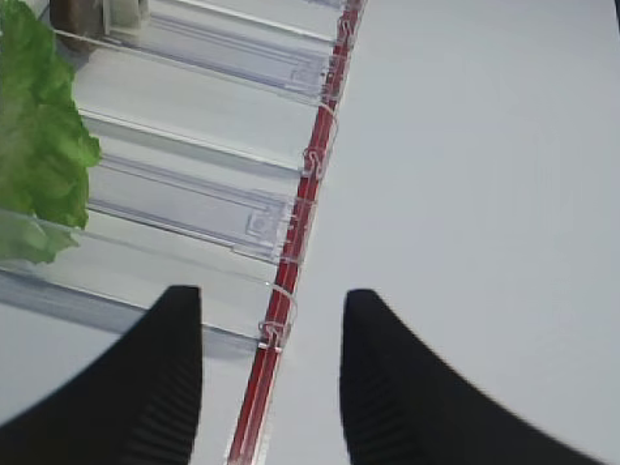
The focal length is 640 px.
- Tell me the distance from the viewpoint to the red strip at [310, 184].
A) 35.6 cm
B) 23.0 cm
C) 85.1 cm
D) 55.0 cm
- A
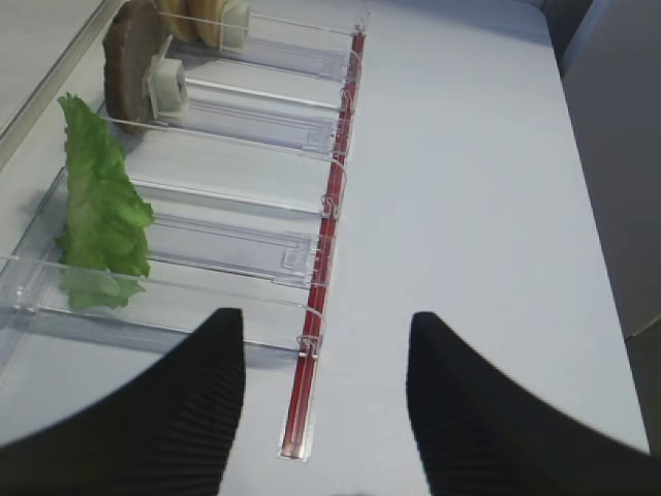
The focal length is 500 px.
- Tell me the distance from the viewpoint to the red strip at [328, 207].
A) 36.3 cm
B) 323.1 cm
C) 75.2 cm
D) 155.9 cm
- A
